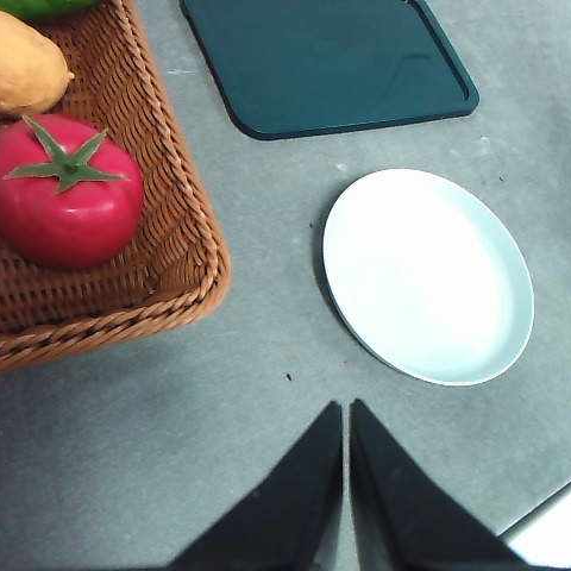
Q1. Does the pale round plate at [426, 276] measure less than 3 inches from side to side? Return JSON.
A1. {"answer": false}

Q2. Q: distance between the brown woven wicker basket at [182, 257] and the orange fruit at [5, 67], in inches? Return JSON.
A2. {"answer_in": 5.7}

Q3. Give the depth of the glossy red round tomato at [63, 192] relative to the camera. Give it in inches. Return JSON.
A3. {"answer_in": 10.6}

